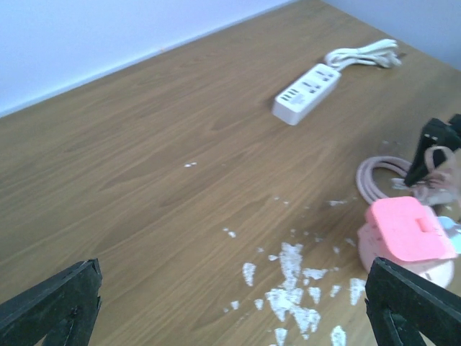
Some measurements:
In reality, the plug is 57 mm wide.
From where the picture was taken, the plug is about 472 mm away.
